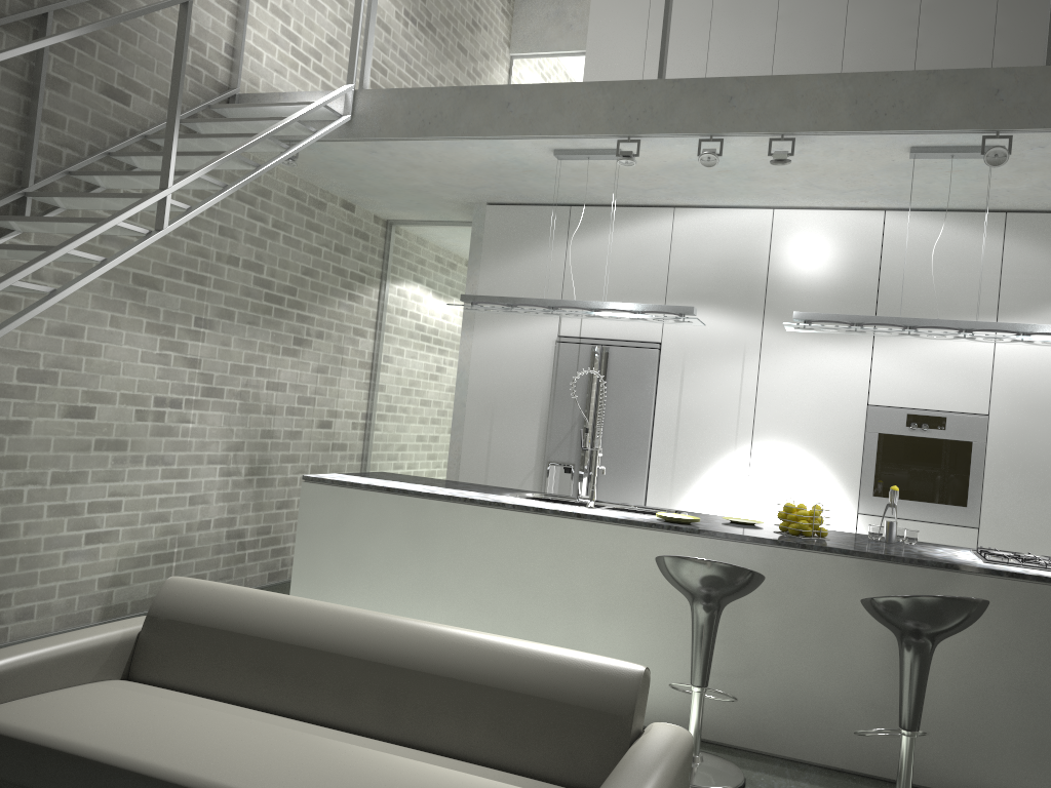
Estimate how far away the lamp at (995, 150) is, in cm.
431.7
